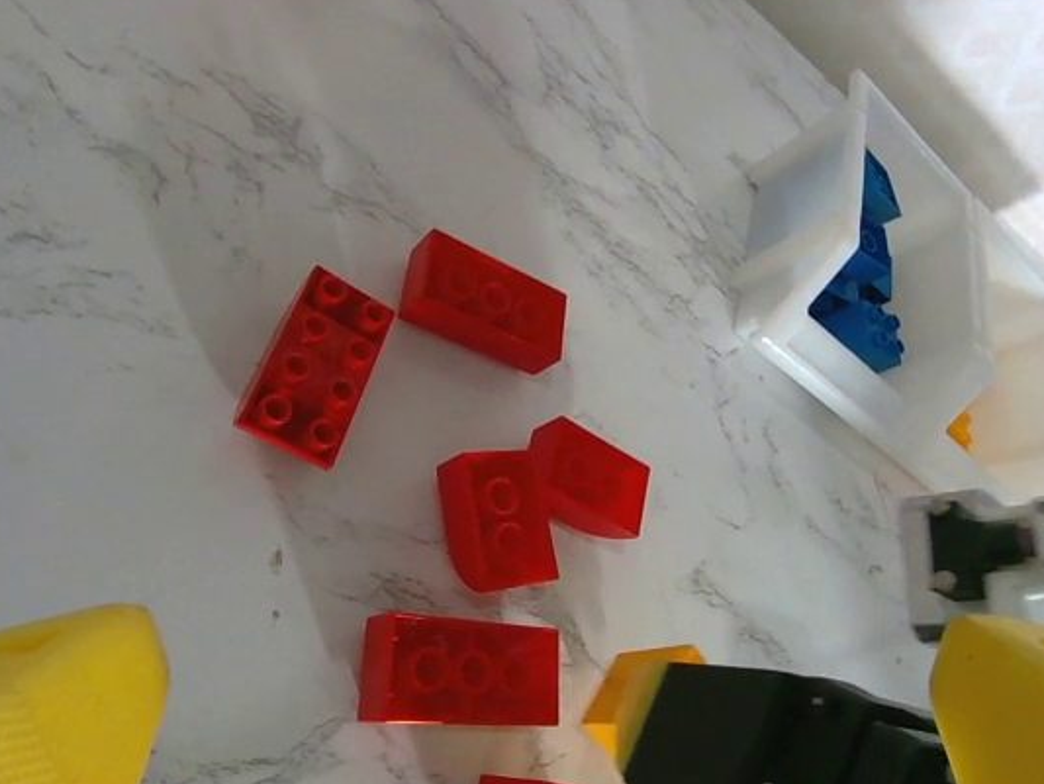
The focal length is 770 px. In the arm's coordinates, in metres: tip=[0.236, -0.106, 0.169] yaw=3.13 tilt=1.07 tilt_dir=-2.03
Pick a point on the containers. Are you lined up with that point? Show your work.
Containers: at (788, 259)
Going straight down, the gripper lands at: (199, 689)
Gap right in the image ≈ 0.243 m
Gap up in the image ≈ 0.217 m
Image right, in the arm's axes = (cos(yaw), sin(yaw)) = (cos(3.13), sin(3.13)) = (-1.000, 0.012)
Image up, in the arm's axes = (-sin(yaw), cos(yaw)) = (-0.012, -1.000)
Move = gap right * image right + gap up * image up = 0.243 * (-1.000, 0.012) + 0.217 * (-0.012, -1.000) = (-0.246, -0.214) m
New position = tip + move = (0.236, -0.106) + (-0.246, -0.214) = (-0.010, -0.320) m
Length of the move = sqrt((-0.246)^2 + (-0.214)^2) = 0.326 m
Lined up (within 0.02 m)? 0.326 >= 0.02, so no
